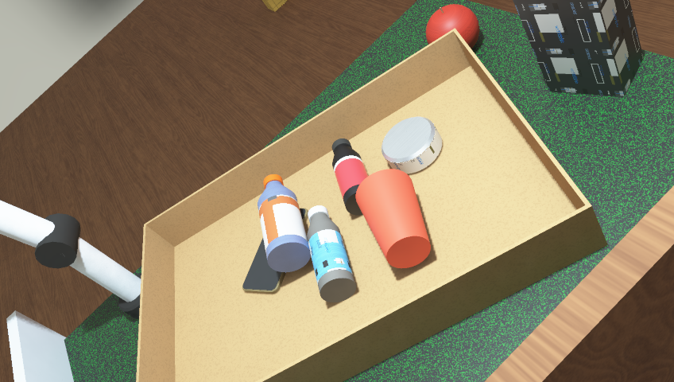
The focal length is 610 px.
**So how much further back is pixel (379, 48) than the cup at pixel (394, 216), then? Roughly is fine.**
372 mm

**The bottle at pixel (348, 173) or pixel (130, 244): which one is farther away from the camera?**
Pixel (130, 244)

**Give me the depth of the can at pixel (412, 145). Roughly is fine.**
857 mm

**Estimate the distance from the camera to pixel (201, 214). Roughly is fine.**
1036 mm

